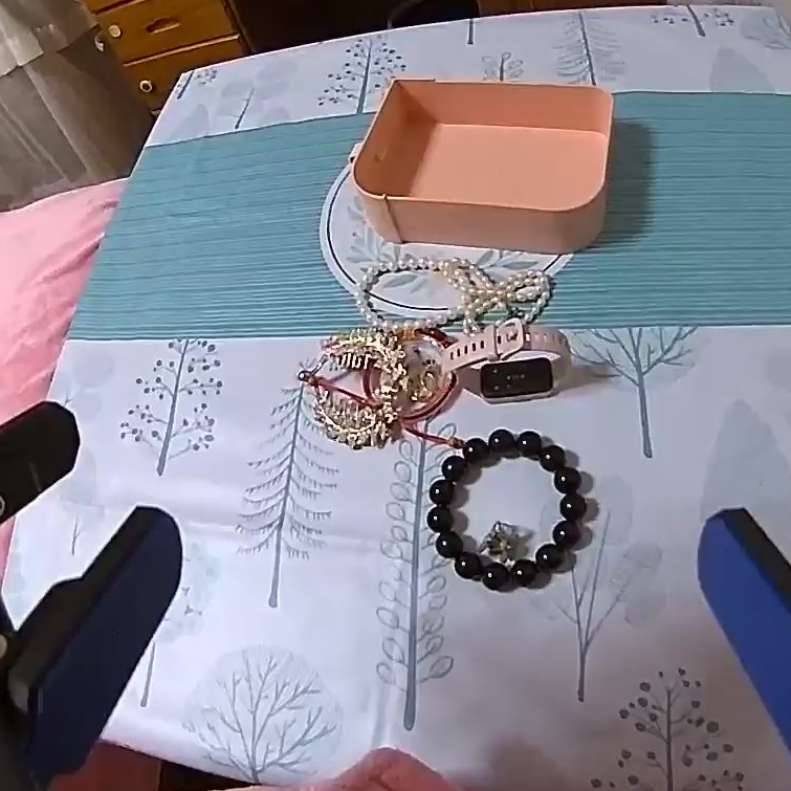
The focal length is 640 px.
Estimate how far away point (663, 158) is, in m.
0.454
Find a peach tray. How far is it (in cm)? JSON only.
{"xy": [458, 162], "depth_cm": 48.8}
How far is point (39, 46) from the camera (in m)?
1.111
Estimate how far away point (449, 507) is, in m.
0.351
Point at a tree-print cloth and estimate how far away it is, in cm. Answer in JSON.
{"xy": [743, 319], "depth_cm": 37.4}
